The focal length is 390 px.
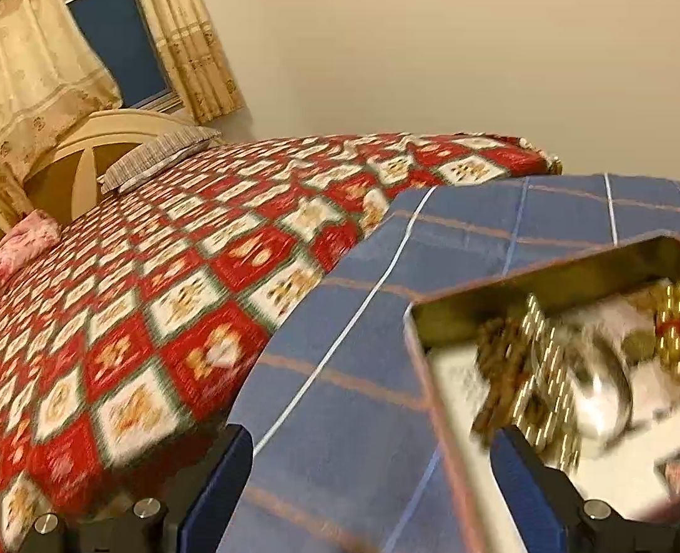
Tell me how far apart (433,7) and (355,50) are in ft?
1.848

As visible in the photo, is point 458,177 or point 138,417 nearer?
point 138,417

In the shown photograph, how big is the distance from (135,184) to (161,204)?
0.766 m

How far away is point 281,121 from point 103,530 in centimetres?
256.2

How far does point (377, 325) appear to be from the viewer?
26.5cm

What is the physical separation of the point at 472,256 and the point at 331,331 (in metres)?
0.131

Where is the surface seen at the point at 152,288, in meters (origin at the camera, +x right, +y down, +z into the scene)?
(-0.234, 0.010, 0.440)

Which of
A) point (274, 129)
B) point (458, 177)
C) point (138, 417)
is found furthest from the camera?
point (274, 129)

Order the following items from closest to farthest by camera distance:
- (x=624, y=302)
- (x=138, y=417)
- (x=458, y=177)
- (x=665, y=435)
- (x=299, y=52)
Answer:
1. (x=665, y=435)
2. (x=624, y=302)
3. (x=138, y=417)
4. (x=458, y=177)
5. (x=299, y=52)

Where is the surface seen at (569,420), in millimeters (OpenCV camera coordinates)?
(108, 65, 149)

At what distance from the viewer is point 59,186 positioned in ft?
5.262

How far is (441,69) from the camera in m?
1.474

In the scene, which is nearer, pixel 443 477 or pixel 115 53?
pixel 443 477

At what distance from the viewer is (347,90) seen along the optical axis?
6.552ft

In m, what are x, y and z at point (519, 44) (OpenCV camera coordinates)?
(0.632, -0.892, 1.129)

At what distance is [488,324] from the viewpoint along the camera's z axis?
215 mm

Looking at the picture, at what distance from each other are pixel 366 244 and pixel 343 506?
0.233 metres

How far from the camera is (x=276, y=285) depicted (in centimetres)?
37.5

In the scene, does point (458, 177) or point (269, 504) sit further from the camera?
point (458, 177)

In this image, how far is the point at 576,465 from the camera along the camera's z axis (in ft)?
0.458

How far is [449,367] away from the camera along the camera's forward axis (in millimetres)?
216

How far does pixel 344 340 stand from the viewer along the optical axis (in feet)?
0.861

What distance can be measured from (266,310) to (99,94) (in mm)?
2092
